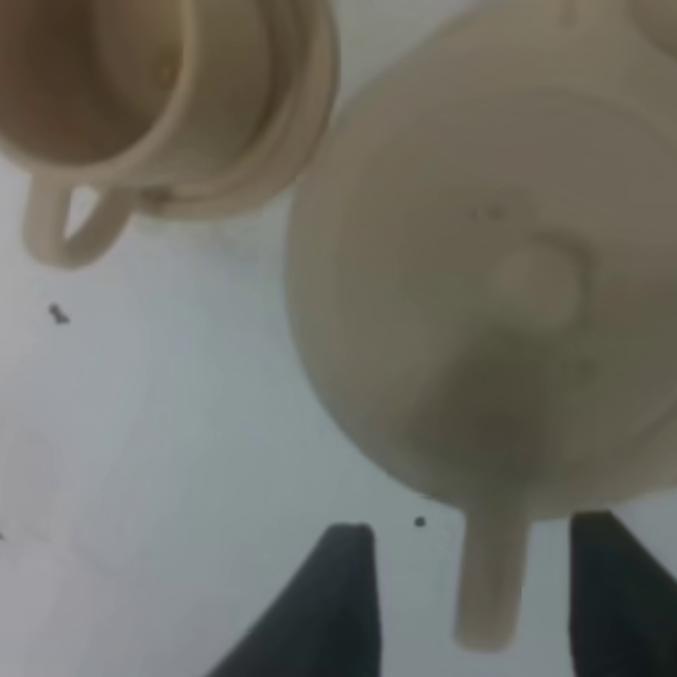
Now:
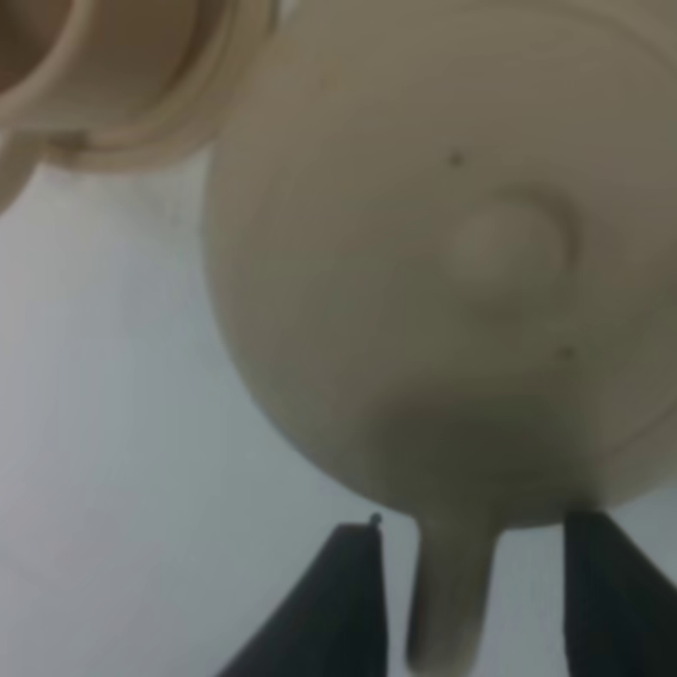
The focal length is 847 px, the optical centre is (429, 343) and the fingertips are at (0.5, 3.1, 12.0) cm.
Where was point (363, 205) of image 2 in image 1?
[417, 246]
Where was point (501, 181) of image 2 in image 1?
[527, 227]
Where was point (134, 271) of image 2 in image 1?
[212, 304]
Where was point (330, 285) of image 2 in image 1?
[390, 311]
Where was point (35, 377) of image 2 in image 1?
[121, 397]
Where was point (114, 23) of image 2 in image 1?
[208, 98]
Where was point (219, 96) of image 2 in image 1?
[287, 155]
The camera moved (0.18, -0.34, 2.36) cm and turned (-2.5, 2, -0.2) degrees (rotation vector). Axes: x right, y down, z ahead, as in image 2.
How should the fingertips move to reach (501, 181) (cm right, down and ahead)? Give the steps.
In image 1: (527, 227)
Lens distortion: small
With the camera's turn undone = (527, 227) rotated by (2.5, -2, 0.2) degrees = (498, 190)
Shift in y = 190 - 181 = 9 px, too small to triangulate
Estimated depth ≈ 10.6 cm
Right of the camera = (x - centre x) · depth / focal length = (501 - 429) · 10.6 / 847 = 0.9 cm
Down from the camera = (y - centre y) · depth / focal length = (181 - 343) · 10.6 / 847 = -2.0 cm
From the fingertips = (right, down, depth) - fingertips = (0.9, -2.0, 10.6) - (0.5, 3.1, 12.0) = (0.4, -5.1, -1.4) cm
Would the fingertips close on that exact spot? no
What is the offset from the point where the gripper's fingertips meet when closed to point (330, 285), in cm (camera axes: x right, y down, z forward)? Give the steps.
In image 1: (390, 311)
Lens distortion: small
With the camera's turn undone = (390, 311) rotated by (2.5, -2, 0.2) degrees = (360, 274)
Shift in x = 360 - 330 = 30 px
Pixels from centre = 360 - 429 = -69 px
Depth = (focal length · move right - pixels from centre · move ahead) / shift = (847 · 0.18 - (-69) · 2.36) / 30 = (152.46 - (-162.84)) / 30 = 315.3 / 30 = 10.5 cm
Right of the camera = (x - centre x) · depth / focal length = (330 - 429) · 10.5 / 847 = -1.2 cm
Down from the camera = (y - centre y) · depth / focal length = (285 - 343) · 10.5 / 847 = -0.7 cm
From the fingertips = (right, down, depth) - fingertips = (-1.2, -0.7, 10.5) - (0.5, 3.1, 12.0) = (-1.7, -3.8, -1.5) cm
Would the fingertips close on that exact spot? no
